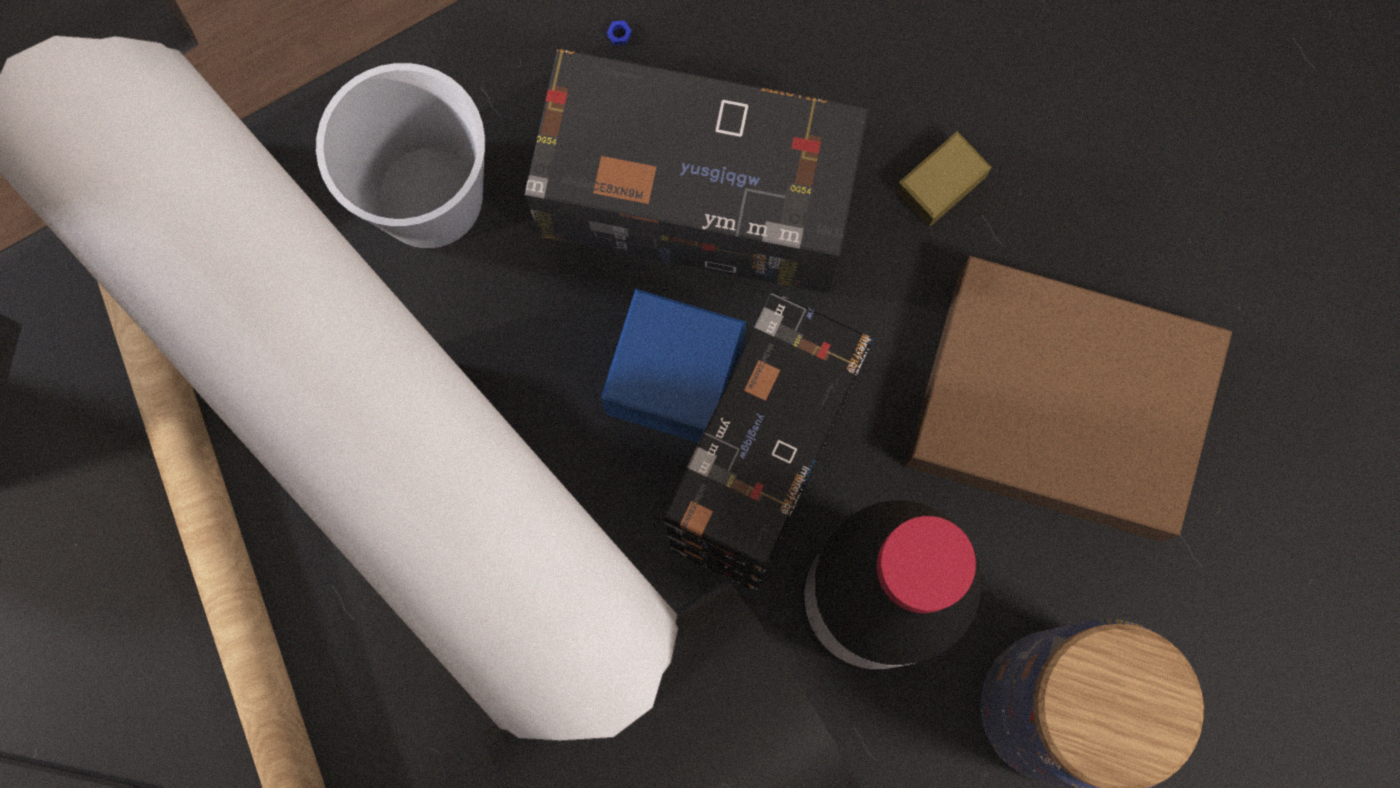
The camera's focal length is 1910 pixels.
range to the nut at (617, 26) (cm) = 88
range to the cup at (405, 153) (cm) = 86
range to the surface at (446, 150) (cm) = 86
range to the surface at (821, 267) (cm) = 81
range to the box at (764, 440) (cm) = 69
